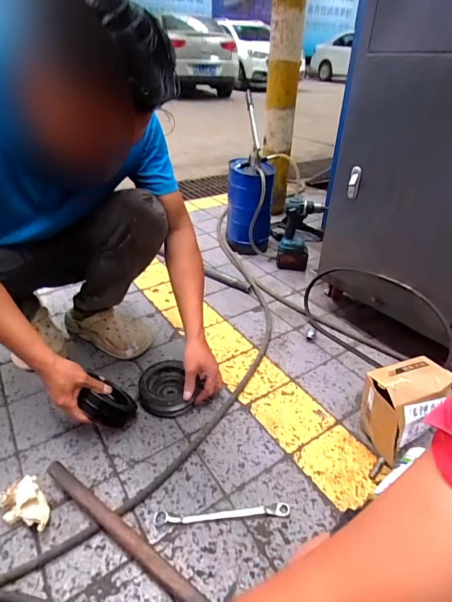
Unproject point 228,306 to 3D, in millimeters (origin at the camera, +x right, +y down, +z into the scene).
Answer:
(9, 17, 1216)

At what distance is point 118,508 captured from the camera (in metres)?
0.651

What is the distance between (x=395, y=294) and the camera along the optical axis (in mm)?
942

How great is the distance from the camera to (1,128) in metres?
0.597

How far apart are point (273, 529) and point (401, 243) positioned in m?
0.861

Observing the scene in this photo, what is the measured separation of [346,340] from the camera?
3.500 ft

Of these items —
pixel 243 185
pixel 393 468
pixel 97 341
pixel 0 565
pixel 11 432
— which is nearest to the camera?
pixel 0 565

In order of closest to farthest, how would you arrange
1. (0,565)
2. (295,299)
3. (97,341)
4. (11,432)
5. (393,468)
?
(0,565)
(393,468)
(11,432)
(97,341)
(295,299)

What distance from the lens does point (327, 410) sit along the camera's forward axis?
85.4 centimetres

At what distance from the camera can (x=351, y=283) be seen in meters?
1.049

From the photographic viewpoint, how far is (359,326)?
113.3cm

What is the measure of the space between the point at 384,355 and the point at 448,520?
899mm

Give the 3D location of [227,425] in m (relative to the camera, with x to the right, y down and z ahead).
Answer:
(0.004, 0.278, 0.809)

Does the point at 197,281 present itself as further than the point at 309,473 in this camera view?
Yes

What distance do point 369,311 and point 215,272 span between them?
22.20 inches

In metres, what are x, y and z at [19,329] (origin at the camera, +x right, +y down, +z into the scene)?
(-0.374, 0.052, 0.656)

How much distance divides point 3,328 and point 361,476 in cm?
73.4

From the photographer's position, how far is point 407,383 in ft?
2.312

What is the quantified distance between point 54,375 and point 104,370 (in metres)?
0.263

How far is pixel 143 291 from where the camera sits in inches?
51.26

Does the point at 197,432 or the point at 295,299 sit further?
the point at 295,299

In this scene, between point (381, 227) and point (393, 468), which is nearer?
point (393, 468)

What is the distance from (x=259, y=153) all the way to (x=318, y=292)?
0.592 metres
